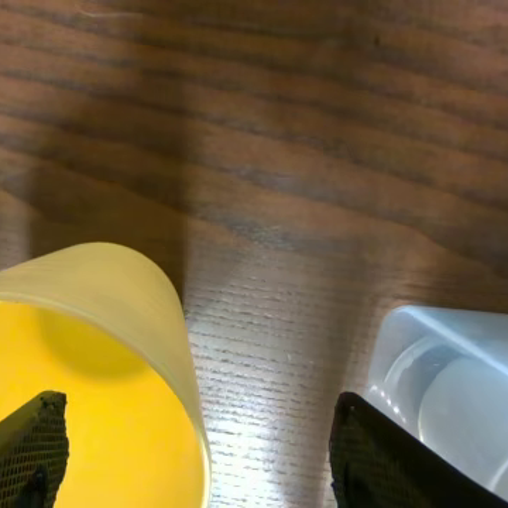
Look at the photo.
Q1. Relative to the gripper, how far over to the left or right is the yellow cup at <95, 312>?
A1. 0.7 inches left, roughly.

